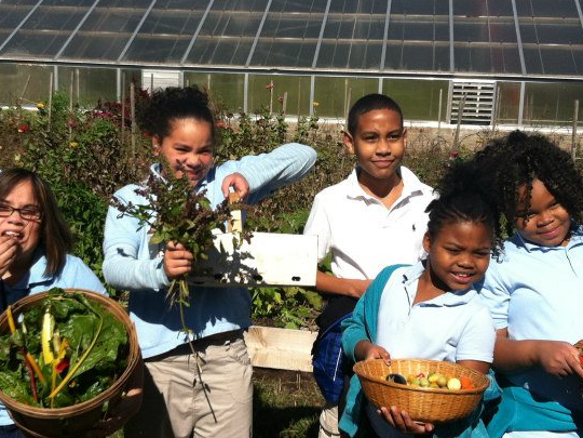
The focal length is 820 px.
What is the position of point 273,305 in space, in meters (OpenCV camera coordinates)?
(-0.12, 0.58, 5.50)

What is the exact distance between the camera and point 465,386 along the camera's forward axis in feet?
7.52

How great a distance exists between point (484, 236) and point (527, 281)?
0.83 feet

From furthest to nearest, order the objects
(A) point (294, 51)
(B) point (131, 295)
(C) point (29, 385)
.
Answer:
(A) point (294, 51) → (B) point (131, 295) → (C) point (29, 385)

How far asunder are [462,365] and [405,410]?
0.99 ft

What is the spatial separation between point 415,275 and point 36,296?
117cm

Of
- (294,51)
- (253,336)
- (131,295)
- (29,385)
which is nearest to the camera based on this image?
(29,385)

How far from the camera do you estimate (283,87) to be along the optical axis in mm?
14458

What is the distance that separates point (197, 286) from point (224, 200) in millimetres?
297

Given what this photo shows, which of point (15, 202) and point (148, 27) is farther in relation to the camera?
point (148, 27)

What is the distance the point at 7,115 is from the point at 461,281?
8450mm

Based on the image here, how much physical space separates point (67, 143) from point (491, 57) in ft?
31.5

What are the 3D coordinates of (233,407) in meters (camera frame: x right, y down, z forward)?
(-0.19, 0.62, 2.72)

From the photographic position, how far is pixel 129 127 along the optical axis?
9352 mm

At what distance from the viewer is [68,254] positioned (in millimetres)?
2659

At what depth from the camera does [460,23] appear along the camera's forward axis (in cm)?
1536

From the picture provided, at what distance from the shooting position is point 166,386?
8.73 ft

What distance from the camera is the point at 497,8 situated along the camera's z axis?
15.8 metres

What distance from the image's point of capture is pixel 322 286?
2.89m

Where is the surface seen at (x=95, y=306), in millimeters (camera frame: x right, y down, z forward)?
(-587, 262, 2421)

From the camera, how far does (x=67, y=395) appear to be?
7.38 ft

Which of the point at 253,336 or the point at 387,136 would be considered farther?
the point at 253,336
